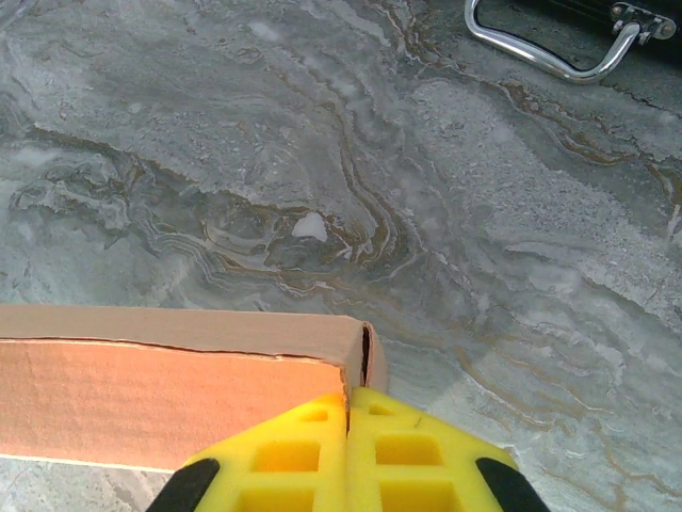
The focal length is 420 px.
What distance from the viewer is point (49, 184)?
29.5cm

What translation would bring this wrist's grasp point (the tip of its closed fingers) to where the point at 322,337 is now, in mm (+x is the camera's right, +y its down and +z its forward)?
(-6, -16, 8)

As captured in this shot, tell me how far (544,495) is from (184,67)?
353 millimetres

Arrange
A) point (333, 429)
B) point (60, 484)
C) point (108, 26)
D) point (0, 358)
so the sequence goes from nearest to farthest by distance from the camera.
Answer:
1. point (333, 429)
2. point (0, 358)
3. point (60, 484)
4. point (108, 26)

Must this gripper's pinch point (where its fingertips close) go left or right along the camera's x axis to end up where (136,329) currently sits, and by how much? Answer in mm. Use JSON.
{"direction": "left", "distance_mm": 54}

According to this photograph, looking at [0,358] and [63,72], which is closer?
[0,358]

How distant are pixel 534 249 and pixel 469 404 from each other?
0.088 meters

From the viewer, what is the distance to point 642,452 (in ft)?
0.575

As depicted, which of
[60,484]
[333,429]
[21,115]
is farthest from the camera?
[21,115]

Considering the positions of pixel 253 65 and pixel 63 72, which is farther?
pixel 63 72

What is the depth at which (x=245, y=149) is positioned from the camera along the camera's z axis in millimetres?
276

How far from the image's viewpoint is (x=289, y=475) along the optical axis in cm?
6.0

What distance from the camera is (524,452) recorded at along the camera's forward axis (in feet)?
0.599

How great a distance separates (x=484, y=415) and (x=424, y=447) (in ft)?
0.449

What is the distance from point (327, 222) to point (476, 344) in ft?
0.347

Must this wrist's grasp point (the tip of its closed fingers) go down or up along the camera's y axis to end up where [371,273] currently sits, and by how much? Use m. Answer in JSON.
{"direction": "up", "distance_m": 0.026}

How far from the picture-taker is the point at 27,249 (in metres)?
0.275

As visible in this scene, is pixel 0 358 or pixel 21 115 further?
pixel 21 115

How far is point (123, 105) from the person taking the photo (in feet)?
1.029

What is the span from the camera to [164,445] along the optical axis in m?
0.106

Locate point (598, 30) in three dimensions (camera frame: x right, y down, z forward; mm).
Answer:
(157, -139, 253)

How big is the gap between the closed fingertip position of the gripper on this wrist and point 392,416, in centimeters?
1.8

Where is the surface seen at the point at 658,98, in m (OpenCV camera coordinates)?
(0.184, -0.092, 0.240)

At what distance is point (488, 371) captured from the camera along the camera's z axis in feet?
0.651

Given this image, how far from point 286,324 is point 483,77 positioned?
23.2cm

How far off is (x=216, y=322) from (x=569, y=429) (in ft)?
0.535

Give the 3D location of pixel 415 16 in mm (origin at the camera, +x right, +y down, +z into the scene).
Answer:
(52, -174, 299)
